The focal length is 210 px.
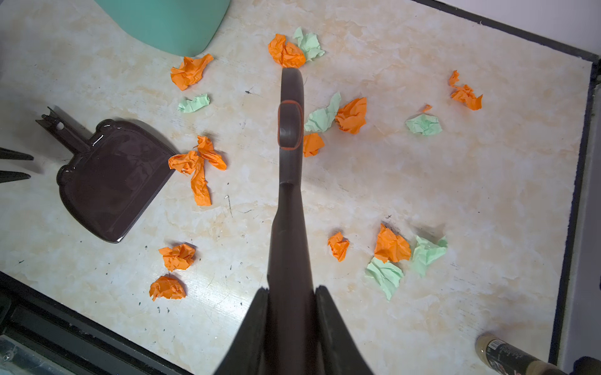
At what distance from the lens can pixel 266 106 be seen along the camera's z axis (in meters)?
0.38

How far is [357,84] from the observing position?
382 mm

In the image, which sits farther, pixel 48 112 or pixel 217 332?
pixel 48 112

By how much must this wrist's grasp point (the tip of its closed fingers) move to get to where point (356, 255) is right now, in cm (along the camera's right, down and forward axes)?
(10.2, 6.3, 23.5)

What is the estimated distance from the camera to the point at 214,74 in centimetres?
38.8

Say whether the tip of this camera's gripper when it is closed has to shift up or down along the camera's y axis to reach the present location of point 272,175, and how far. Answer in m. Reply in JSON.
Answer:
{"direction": "up", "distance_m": 0.054}

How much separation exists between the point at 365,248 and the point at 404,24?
40.2 centimetres

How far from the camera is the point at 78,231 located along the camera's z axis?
34.0 cm

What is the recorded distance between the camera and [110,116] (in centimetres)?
37.5

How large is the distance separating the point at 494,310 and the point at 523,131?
283 millimetres

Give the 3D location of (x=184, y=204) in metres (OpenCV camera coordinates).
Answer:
(-0.175, 0.041, 0.346)

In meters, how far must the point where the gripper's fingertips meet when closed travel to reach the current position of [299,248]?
0.02

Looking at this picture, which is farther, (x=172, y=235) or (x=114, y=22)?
(x=114, y=22)

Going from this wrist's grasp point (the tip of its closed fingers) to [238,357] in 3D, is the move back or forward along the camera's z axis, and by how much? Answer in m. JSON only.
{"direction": "back", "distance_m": 0.034}

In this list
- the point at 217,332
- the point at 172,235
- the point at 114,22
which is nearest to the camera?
the point at 217,332

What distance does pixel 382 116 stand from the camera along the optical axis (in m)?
0.37

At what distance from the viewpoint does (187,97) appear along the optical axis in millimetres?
381

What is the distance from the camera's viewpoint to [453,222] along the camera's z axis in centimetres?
33.6

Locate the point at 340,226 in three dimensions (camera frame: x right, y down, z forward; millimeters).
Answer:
(78, 72, 337)

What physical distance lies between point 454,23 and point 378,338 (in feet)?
1.77

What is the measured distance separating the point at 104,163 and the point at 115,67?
17.6 cm

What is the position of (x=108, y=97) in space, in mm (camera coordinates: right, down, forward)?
(-332, -138, 381)

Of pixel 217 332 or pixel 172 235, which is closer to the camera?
pixel 217 332

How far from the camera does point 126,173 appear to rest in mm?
352

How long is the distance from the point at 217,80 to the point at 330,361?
418mm

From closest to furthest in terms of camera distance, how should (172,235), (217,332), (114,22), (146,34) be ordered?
(217,332), (172,235), (146,34), (114,22)

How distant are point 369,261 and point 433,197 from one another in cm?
14.6
